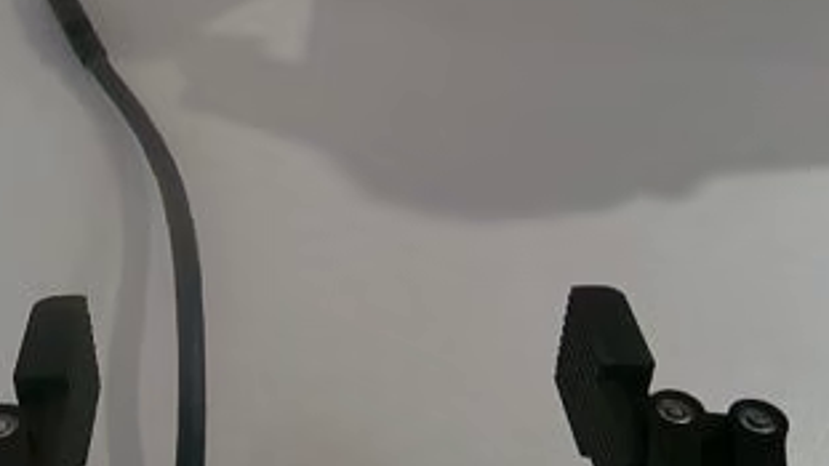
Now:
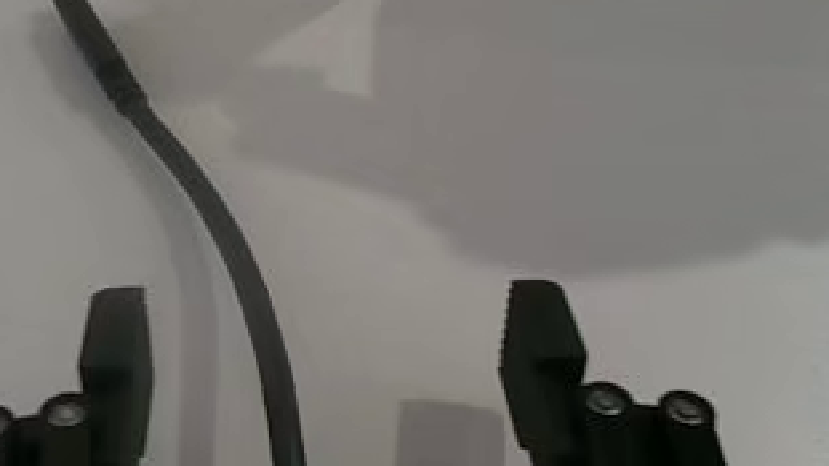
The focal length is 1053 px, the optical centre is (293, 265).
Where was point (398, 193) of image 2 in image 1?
[320, 148]
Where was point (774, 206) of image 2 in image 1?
[642, 170]
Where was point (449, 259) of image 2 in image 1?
[358, 204]
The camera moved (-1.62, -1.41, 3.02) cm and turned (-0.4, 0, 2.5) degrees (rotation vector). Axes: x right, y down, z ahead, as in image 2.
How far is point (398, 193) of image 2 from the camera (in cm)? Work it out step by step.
Same point in image 1: (320, 148)
Lens distortion: small
Corrected for the turn = (320, 148) rotated by (0.4, 0, -2.5) degrees = (315, 139)
Shift in x = 315 - 398 = -83 px
Pixels from centre = 315 - 293 = 22 px
Depth = (focal length · move right - pixels from centre · move ahead) / shift = (1053 · (-1.62) - 22 · 3.02) / (-83) = (-1705.86 - 66.44) / (-83) = -1772.3 / (-83) = 21.4 cm
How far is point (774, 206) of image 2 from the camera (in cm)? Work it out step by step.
Same point in image 1: (642, 170)
Lens distortion: small
Corrected for the turn = (642, 170) rotated by (0.4, 0, -2.5) degrees = (638, 147)
Shift in x = 638 - 774 = -136 px
Pixels from centre = 638 - 293 = 345 px
Depth = (focal length · move right - pixels from centre · move ahead) / shift = (1053 · (-1.62) - 345 · 3.02) / (-136) = (-1705.86 - 1041.9) / (-136) = -2747.76 / (-136) = 20.2 cm
